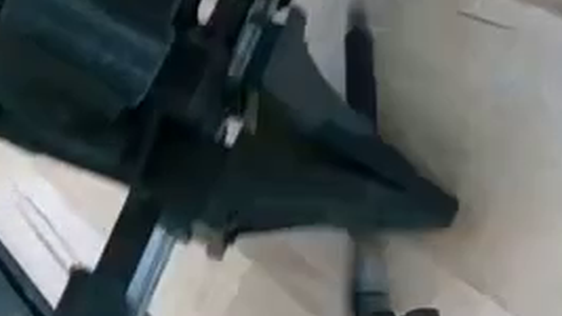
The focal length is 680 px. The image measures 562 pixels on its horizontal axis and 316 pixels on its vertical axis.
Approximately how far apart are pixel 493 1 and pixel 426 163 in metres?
0.060

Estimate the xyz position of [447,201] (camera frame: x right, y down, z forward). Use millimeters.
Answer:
(54, 14, 215)

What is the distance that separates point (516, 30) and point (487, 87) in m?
0.021

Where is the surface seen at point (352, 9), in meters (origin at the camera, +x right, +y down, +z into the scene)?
(0.029, -0.059, 0.277)

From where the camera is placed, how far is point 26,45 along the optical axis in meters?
0.165

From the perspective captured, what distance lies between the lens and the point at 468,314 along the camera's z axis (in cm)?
21.7

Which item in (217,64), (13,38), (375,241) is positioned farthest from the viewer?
(375,241)

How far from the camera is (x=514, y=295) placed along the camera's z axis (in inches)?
8.20

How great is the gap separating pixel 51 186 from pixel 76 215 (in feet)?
0.112

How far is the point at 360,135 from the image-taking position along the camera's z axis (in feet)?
0.699

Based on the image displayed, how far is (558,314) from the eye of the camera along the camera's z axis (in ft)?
0.650

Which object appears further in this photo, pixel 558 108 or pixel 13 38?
pixel 558 108

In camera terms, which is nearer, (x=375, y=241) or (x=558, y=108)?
(x=558, y=108)

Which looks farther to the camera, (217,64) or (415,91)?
(415,91)

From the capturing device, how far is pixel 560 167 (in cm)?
20.7

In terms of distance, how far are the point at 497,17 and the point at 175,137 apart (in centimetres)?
11.7

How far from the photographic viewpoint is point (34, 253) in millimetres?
401

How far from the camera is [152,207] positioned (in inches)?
7.85

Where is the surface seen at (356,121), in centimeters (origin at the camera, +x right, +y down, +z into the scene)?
(2.4, -1.1, 21.6)

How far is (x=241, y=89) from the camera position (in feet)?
0.677

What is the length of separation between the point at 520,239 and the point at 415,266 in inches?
1.55

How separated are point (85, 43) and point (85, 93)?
0.021 m

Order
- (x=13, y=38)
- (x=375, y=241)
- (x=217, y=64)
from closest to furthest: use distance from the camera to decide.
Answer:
(x=13, y=38) < (x=217, y=64) < (x=375, y=241)
